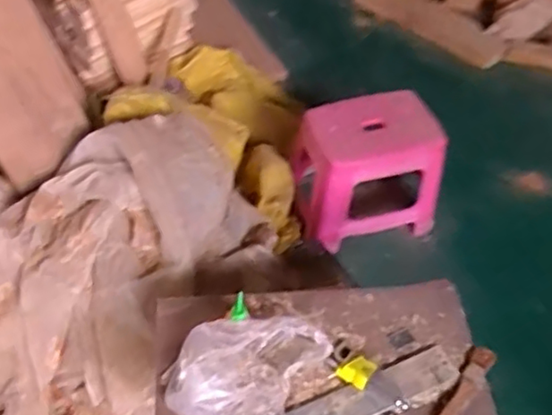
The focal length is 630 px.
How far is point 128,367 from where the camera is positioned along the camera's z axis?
1250 millimetres

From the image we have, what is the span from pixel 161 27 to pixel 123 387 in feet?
3.978

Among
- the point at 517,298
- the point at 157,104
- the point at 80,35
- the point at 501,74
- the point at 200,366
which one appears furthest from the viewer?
the point at 501,74

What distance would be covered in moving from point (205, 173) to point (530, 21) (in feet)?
5.234

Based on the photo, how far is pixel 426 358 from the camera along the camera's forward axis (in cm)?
105.3

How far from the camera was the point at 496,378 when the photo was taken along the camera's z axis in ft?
5.038

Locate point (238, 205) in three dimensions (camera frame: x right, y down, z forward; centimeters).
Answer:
(-8.9, -0.4, 145.2)

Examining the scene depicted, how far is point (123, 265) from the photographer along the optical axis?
1251mm

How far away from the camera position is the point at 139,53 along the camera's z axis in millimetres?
2033

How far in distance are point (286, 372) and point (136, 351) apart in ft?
1.279

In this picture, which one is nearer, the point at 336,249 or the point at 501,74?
the point at 336,249

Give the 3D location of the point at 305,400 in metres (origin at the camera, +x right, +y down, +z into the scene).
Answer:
(0.046, 0.308, 1.004)

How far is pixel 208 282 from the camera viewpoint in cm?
132.5

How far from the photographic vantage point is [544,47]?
2.408 meters

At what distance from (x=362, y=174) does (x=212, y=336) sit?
727mm

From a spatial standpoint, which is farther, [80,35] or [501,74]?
[501,74]

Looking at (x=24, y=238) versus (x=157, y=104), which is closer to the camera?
(x=24, y=238)

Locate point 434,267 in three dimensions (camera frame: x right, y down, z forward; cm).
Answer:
(42.4, 16.6, 178.5)

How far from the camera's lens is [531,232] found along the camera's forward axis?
1861 millimetres

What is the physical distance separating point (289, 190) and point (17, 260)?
0.730 m

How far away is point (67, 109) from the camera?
1.522 meters

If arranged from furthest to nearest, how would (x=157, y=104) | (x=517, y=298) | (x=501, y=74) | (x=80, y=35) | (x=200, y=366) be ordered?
(x=501, y=74) > (x=80, y=35) > (x=517, y=298) > (x=157, y=104) > (x=200, y=366)

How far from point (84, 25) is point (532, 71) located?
152.2 centimetres
